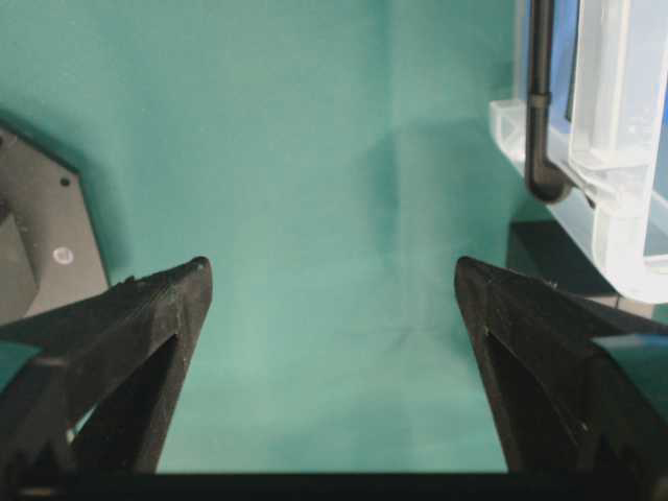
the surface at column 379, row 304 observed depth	17.3 inches
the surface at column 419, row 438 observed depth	19.7 inches
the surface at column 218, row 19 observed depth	13.7 inches
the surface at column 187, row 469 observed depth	19.7 inches
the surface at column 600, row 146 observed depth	8.9 inches
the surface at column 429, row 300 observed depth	17.4 inches
